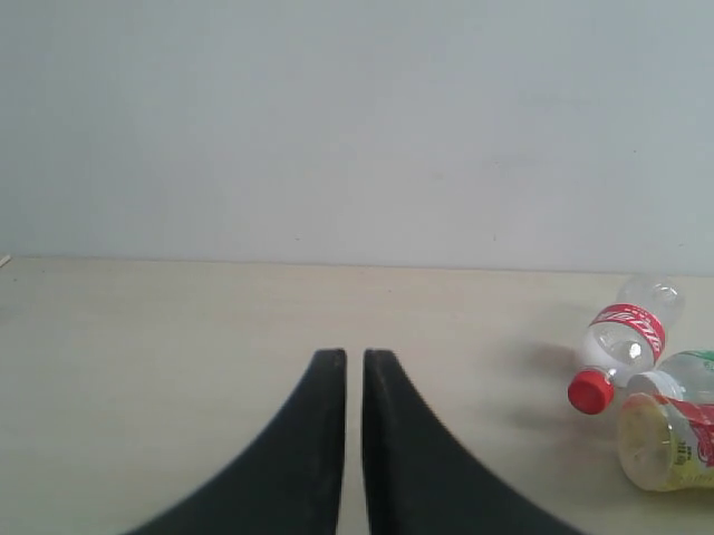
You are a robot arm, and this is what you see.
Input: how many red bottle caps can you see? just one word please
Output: one
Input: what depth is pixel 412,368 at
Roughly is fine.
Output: Looks like 20in.
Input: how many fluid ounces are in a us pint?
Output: there are 16 us fluid ounces in a us pint.
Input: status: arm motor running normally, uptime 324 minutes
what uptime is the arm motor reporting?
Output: the arm motor is reporting an uptime of 324 minutes.
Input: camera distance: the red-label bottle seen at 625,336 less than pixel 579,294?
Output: yes
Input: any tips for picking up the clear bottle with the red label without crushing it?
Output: close the gripper gently around its body, since thin plastic dents easily if you squeeze hard.
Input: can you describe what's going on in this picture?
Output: a dark two-fingered gripper reaches over a mostly empty light wood-look surface with a plain pale wall behind it. a few plastic bottles are lying bunched together on the right, partly cut off by the edge of the photo.
